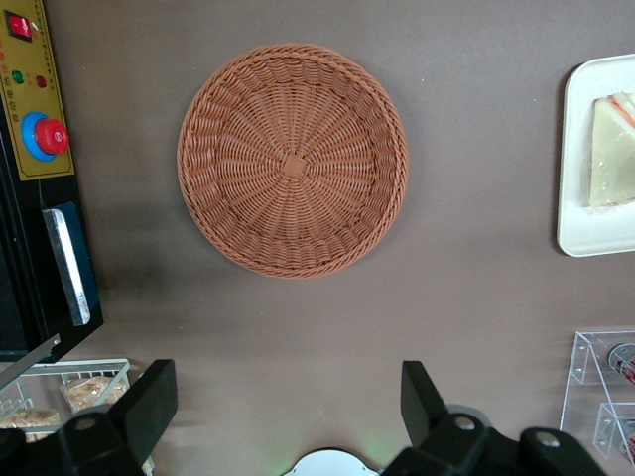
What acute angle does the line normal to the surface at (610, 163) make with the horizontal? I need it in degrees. 89 deg.
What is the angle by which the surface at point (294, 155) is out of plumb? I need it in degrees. 88 deg.
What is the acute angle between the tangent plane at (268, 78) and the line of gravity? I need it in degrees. 32 deg.
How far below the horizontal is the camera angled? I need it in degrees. 73 deg.
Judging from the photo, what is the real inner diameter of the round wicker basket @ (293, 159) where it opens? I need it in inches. 10.8 inches.
